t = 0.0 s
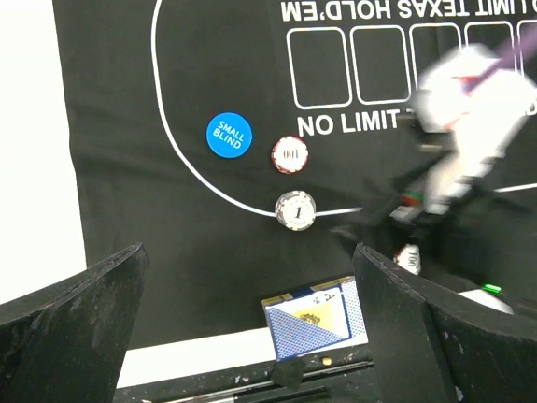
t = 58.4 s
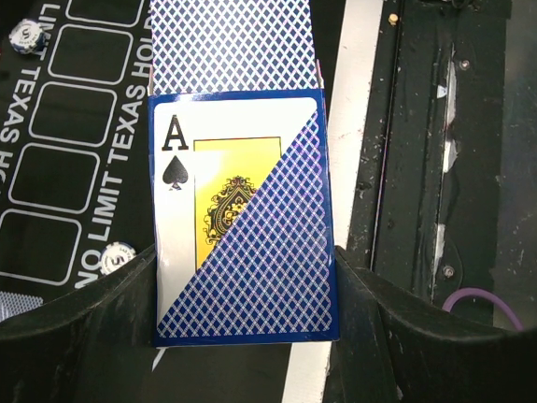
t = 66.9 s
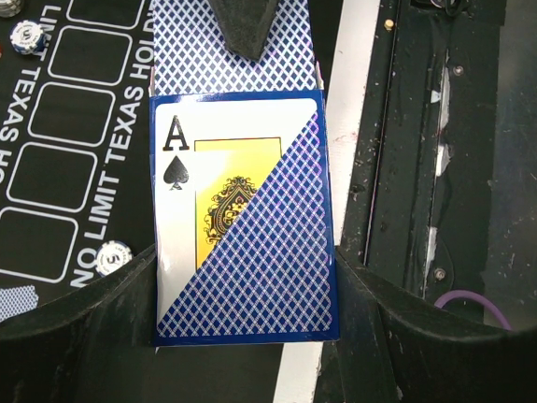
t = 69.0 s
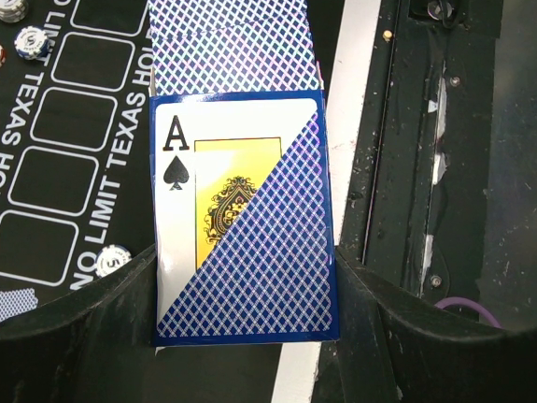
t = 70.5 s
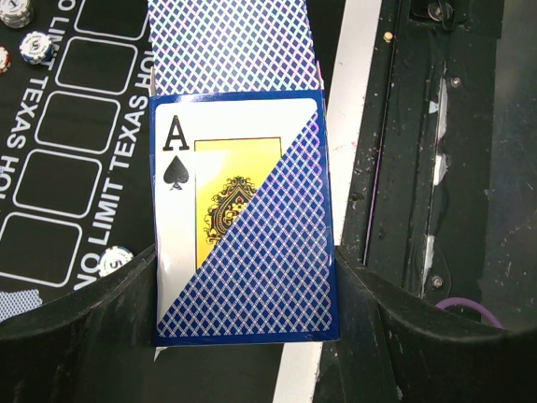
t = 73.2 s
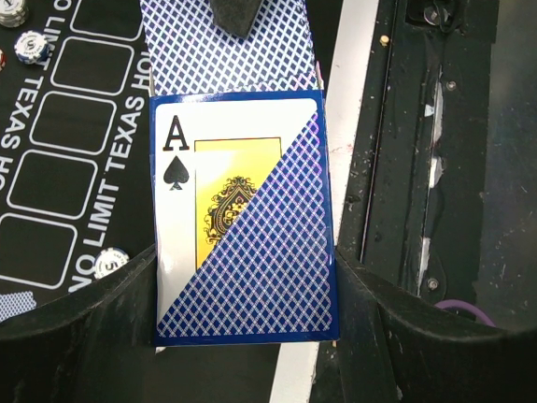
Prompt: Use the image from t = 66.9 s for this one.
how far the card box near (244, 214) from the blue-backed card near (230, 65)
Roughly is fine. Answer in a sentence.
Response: The estimated distance from the blue-backed card near (230, 65) to the card box near (244, 214) is 2 inches.

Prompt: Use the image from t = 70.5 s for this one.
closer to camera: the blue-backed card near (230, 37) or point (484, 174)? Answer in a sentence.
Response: Of the blue-backed card near (230, 37) and point (484, 174), the shallower in depth is the blue-backed card near (230, 37).

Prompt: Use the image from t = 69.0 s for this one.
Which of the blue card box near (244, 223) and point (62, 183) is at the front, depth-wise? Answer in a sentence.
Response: Of the blue card box near (244, 223) and point (62, 183), the lower depth value goes to the blue card box near (244, 223).

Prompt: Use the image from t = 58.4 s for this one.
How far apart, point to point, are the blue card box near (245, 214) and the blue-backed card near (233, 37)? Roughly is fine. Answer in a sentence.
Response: The distance from the blue card box near (245, 214) to the blue-backed card near (233, 37) is 3 inches.

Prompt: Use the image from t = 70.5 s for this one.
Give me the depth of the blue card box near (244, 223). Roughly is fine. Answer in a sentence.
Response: The blue card box near (244, 223) is at a depth of 5 inches.

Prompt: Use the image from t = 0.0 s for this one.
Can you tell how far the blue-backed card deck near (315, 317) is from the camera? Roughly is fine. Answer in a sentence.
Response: The blue-backed card deck near (315, 317) has a depth from the camera of 16 inches.

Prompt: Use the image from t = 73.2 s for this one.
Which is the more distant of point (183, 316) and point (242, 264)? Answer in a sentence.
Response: Of point (183, 316) and point (242, 264), the more distant from the viewpoint is point (242, 264).

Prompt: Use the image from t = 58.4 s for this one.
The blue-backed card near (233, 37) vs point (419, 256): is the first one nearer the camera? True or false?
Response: true

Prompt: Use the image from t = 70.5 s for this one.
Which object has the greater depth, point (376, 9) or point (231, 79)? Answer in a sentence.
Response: From the camera's viewpoint, the farther of point (376, 9) and point (231, 79) is point (376, 9).

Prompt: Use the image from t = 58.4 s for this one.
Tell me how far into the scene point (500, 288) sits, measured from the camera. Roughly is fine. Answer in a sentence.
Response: The camera is separated from point (500, 288) by 15 inches.

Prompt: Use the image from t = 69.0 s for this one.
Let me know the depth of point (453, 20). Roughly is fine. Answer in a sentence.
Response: The camera's distance to point (453, 20) comes out to 18 inches.

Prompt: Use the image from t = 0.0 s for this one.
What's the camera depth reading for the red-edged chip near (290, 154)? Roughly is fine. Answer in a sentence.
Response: In camera coordinates, the red-edged chip near (290, 154) has a depth of 16 inches.

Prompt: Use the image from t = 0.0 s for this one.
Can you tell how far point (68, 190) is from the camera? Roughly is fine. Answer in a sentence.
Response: Relative to the camera, point (68, 190) sits at a depth of 15 inches.

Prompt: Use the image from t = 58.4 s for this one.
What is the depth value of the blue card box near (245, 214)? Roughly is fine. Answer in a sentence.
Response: The blue card box near (245, 214) is at a depth of 5 inches.

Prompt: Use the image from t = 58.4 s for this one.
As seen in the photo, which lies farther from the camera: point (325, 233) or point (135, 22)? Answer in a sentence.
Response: Of point (325, 233) and point (135, 22), the one sitting further away is point (135, 22).

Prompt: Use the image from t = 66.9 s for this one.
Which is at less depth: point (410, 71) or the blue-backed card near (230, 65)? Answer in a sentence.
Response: Of the blue-backed card near (230, 65) and point (410, 71), the one nearer the lens is the blue-backed card near (230, 65).

